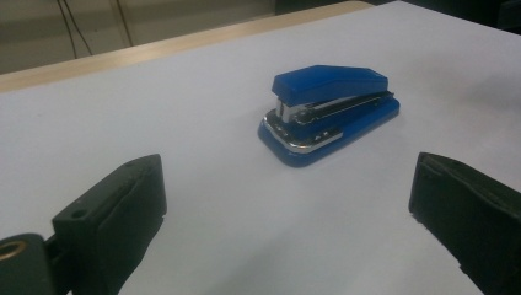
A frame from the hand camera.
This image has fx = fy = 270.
Figure out the length of the stapler at (337,101). Report lengths in inches. No need to be exact.
Answer:
4
Depth reading at the stapler at (337,101)? Report lengths in inches. No need to be exact.
Answer:
9
